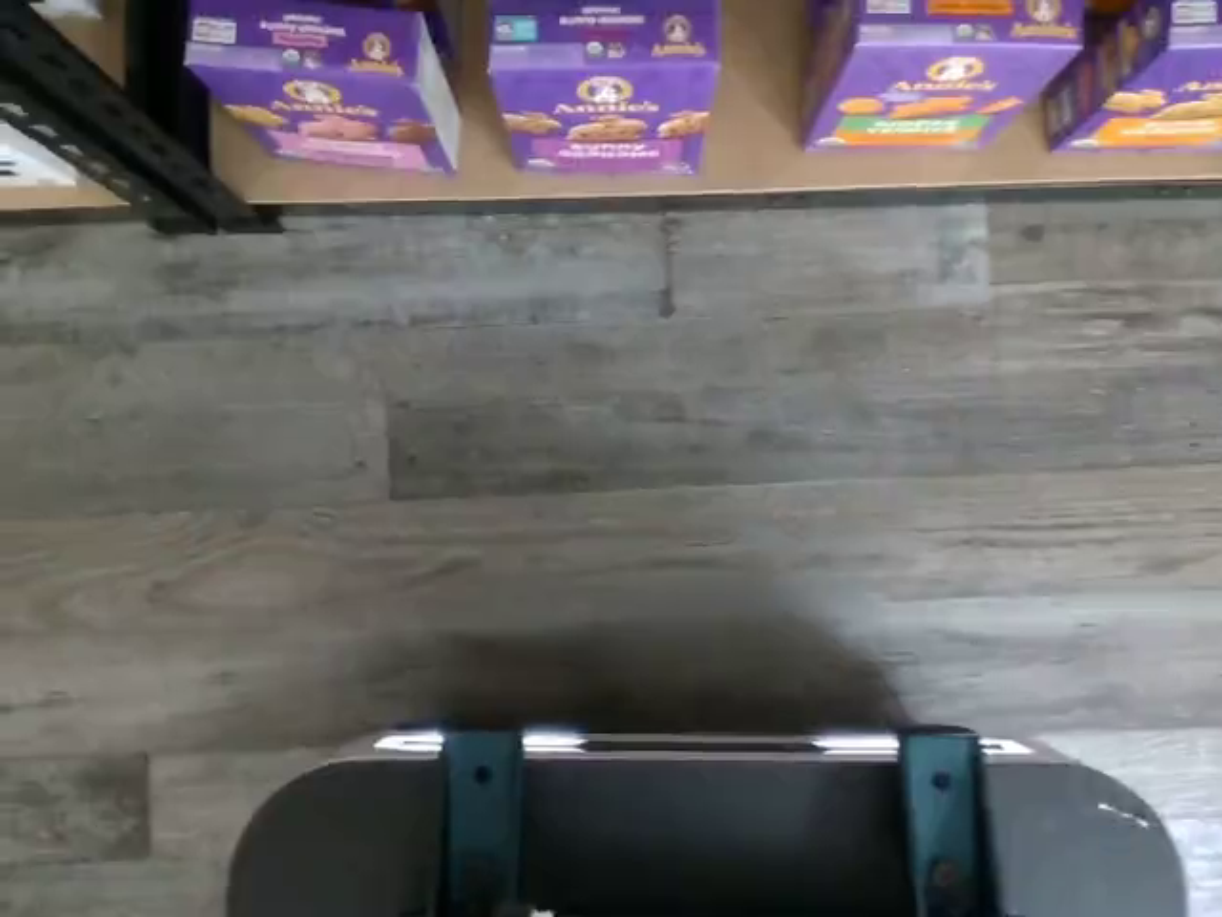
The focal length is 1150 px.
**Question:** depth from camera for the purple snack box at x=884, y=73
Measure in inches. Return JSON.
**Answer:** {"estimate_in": 28.9}

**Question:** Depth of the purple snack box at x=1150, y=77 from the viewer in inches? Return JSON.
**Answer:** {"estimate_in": 29.0}

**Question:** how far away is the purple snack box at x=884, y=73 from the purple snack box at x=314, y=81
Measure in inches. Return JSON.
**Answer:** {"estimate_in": 14.0}

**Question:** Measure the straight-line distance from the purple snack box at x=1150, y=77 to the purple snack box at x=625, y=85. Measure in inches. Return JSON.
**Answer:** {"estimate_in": 13.1}

